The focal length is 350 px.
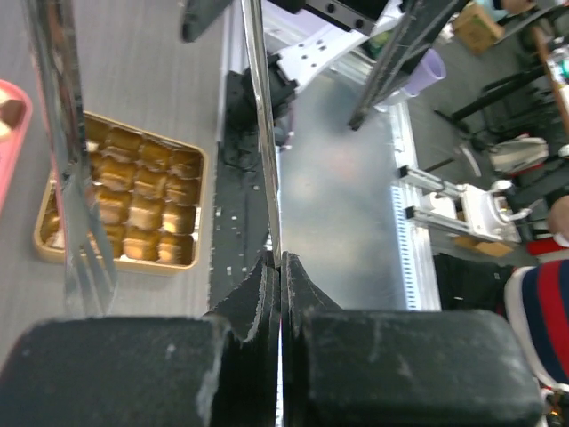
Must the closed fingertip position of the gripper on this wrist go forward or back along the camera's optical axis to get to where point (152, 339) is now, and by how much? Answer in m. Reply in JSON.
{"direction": "back", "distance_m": 0.116}

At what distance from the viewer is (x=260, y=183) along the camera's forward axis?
626 millimetres

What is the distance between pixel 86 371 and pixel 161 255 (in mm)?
470

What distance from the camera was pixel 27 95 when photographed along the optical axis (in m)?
0.449

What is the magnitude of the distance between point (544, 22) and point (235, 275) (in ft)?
14.748

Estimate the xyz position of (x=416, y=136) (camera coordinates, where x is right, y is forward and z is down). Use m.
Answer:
(1.042, 2.766, -0.627)

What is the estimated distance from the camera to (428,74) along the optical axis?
0.800 meters

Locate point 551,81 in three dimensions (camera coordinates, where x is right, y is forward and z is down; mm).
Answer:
(2182, 2830, -1098)

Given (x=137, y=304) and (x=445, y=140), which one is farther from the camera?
(x=445, y=140)

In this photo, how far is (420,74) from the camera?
810 mm

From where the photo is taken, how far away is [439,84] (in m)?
3.360

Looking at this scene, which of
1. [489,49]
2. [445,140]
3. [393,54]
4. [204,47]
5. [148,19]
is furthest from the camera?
[489,49]

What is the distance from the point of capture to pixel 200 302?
0.503 m

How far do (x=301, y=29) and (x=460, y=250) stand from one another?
221.7 cm

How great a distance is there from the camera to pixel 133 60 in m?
0.558

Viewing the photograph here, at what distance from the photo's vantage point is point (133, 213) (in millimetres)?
471

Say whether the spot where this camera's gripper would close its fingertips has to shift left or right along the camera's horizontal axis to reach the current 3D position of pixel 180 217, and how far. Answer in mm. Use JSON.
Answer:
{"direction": "left", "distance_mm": 148}

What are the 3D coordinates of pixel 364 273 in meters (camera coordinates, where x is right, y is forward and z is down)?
(0.161, 0.717, 0.119)

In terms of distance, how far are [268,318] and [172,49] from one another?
0.646 meters

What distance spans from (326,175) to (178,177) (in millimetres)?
338

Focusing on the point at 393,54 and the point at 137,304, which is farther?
the point at 137,304

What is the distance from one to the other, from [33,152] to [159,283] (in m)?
0.230

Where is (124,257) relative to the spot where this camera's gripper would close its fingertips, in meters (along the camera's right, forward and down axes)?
(-0.187, 0.260, 0.031)

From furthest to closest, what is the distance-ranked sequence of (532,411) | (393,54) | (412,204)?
(412,204), (393,54), (532,411)

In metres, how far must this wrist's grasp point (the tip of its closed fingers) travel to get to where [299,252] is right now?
0.490

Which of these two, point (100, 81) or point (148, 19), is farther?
point (148, 19)

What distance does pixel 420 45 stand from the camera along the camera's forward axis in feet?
0.604
